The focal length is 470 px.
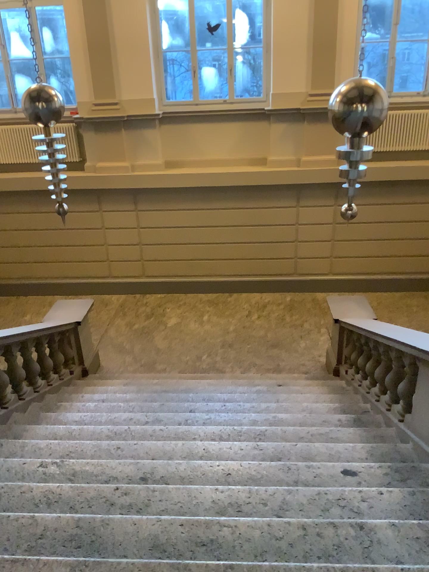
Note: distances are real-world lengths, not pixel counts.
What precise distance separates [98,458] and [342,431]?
181 cm

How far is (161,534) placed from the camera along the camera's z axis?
2.21 m

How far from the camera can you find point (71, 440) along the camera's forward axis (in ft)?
11.5

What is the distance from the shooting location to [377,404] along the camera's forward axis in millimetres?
4230

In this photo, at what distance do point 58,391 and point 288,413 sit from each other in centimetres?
238

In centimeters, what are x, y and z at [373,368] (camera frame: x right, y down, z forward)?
(144, 80, 427)

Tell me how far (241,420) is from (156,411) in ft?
2.61

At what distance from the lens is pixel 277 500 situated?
248cm

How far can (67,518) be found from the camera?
7.64ft

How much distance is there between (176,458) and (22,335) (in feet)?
6.81

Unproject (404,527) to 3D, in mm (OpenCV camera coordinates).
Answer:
(897, 1163, 2225)

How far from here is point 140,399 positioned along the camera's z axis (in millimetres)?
4602

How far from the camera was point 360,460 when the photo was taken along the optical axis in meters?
3.05

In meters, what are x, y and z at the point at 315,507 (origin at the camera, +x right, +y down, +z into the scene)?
(0.52, 1.16, 2.42)

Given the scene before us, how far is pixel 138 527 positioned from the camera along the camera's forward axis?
7.38 feet

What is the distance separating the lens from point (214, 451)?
319cm
